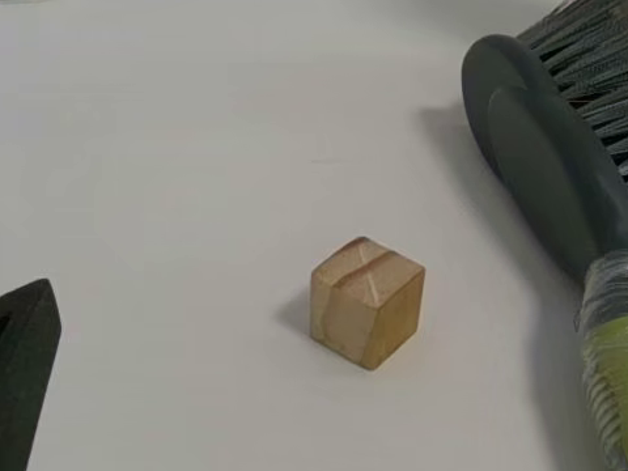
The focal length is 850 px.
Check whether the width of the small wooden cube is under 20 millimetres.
no
